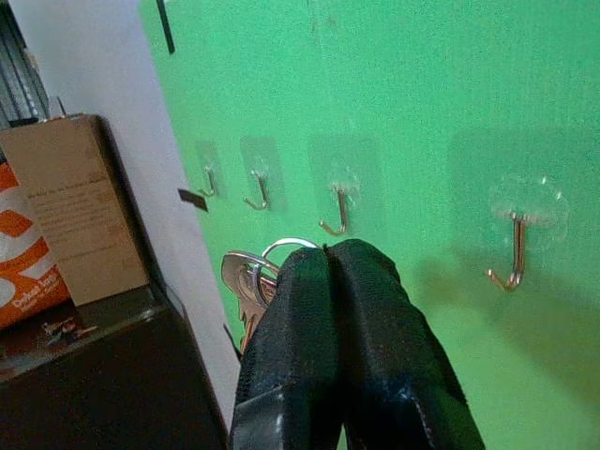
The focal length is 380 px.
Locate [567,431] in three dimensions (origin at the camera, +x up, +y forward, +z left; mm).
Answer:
(-70, 125, -89)

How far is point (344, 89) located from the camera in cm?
16.1

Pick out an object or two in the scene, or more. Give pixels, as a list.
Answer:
- key ring (280, 247)

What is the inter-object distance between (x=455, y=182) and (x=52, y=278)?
0.90 meters

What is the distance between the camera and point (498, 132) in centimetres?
11.2

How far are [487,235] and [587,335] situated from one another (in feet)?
0.13

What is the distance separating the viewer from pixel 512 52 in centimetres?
10.2

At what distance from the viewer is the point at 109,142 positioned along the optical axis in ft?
2.64

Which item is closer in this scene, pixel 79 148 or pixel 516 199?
pixel 516 199

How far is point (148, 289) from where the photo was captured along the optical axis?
829mm

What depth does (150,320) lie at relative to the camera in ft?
2.45

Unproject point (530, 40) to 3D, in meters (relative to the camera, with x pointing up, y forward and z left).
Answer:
(0.047, 0.098, -0.060)

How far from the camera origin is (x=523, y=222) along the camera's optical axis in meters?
0.11

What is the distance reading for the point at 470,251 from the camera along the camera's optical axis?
0.13 metres

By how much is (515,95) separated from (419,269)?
0.08 meters

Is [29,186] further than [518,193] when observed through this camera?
Yes

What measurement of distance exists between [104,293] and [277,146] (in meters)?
0.75

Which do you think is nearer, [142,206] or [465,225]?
[465,225]
